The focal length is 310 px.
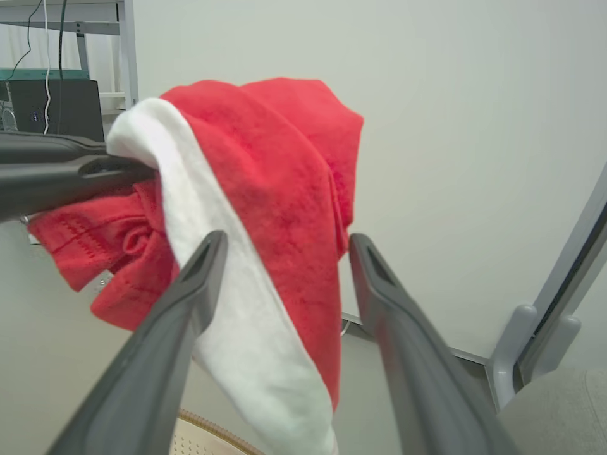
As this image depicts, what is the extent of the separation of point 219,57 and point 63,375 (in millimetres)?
743

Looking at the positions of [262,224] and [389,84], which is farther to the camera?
[389,84]

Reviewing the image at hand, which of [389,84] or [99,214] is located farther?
[389,84]

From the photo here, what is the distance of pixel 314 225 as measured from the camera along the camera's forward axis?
0.323 feet

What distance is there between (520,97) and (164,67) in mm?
716

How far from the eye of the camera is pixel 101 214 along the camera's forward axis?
0.106 m

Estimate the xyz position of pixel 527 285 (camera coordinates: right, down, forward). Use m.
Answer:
(0.438, 0.114, 0.614)

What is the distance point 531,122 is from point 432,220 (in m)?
0.231

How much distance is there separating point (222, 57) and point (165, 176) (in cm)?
65.5

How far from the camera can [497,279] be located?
62.8cm

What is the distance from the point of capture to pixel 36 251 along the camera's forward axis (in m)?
0.957

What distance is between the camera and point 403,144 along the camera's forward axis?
1.939ft

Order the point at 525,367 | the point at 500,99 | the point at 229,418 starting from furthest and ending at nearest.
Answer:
the point at 525,367 > the point at 229,418 > the point at 500,99

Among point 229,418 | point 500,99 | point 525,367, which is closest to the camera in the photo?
point 500,99

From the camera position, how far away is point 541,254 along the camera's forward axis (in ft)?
1.921

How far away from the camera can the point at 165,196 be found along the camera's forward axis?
3.74 inches

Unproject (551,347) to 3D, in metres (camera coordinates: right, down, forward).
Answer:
(0.511, 0.248, 0.638)

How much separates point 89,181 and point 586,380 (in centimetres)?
51.1

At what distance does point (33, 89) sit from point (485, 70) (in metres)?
1.823

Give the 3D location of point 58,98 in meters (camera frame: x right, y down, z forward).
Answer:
(-1.262, -0.667, 1.493)

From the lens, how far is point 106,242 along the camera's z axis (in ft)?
0.349

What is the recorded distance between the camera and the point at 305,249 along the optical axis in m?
0.098

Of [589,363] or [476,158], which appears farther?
[589,363]
